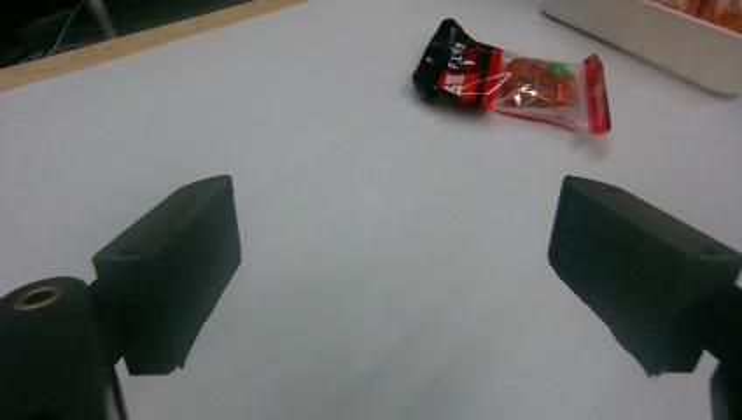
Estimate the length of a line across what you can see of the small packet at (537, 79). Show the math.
True size: about 15.2 cm
Edges: (423, 54), (606, 95)
Size in the image = sqrt((606 - 423)^2 + (95 - 54)^2) = 188 px
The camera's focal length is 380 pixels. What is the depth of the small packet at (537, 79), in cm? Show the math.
Depth = focal length * true size / size in the image = 380 * 15.2 / 188 = 30.7 cm
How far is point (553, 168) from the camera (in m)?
0.27
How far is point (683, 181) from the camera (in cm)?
27.1
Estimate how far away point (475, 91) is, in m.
0.31
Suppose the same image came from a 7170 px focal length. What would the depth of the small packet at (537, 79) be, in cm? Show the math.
Depth = focal length * true size / size in the image = 7170 * 15.2 / 188 = 579.7 cm
